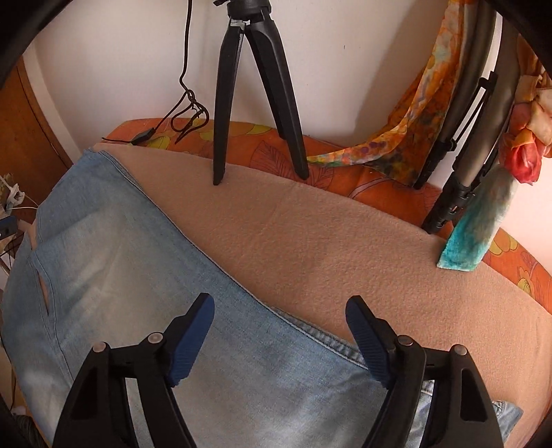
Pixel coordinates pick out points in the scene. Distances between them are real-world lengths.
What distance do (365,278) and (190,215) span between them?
16.7 centimetres

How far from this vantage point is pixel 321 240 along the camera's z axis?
17.3cm

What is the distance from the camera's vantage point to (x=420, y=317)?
133mm

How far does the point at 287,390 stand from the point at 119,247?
0.182m

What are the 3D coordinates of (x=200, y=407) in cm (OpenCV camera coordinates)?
(-5.3, 11.6, 10.3)

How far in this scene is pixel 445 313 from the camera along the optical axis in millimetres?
131

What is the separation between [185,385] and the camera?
0.363 ft

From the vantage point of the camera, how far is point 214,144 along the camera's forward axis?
181mm

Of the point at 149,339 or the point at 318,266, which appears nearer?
the point at 149,339

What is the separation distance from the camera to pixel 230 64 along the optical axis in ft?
0.399

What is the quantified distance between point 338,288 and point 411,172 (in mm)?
155

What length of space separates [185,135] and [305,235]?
258 millimetres

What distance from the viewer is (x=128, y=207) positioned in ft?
0.586

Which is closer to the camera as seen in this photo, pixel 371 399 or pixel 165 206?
pixel 371 399

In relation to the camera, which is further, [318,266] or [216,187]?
[216,187]

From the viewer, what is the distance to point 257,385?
11.3cm

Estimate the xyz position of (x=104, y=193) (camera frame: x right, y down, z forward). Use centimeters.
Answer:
(-23.4, -6.0, 21.1)

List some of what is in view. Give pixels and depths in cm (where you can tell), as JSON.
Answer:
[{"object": "jeans", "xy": [138, 276], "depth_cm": 14.6}, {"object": "black tripod", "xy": [279, 76], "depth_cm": 13.0}, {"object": "coloured scarf", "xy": [436, 109]}]
